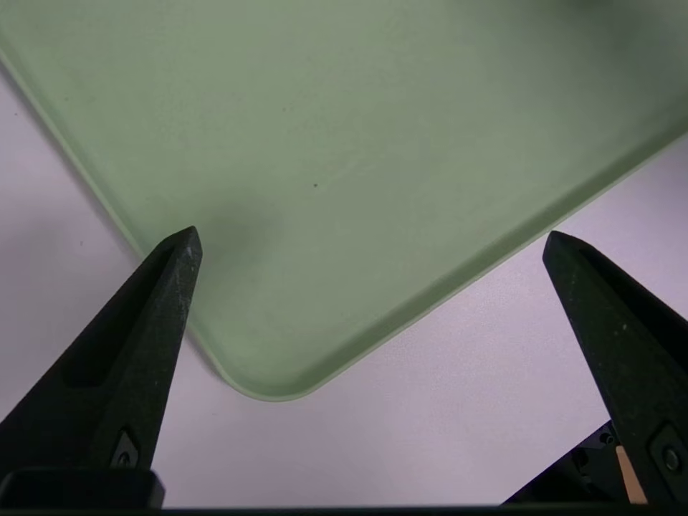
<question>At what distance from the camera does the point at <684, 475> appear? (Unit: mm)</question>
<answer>I'd say 76mm.</answer>
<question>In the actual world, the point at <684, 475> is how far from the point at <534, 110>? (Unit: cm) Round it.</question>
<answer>Close to 23cm.</answer>
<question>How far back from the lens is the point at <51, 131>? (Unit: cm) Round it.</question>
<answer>Looks like 20cm.</answer>
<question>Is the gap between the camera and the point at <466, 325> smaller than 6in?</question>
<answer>nope</answer>
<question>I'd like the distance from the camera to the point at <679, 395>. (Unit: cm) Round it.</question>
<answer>Approximately 8cm.</answer>
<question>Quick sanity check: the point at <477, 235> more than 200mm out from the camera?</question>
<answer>yep</answer>
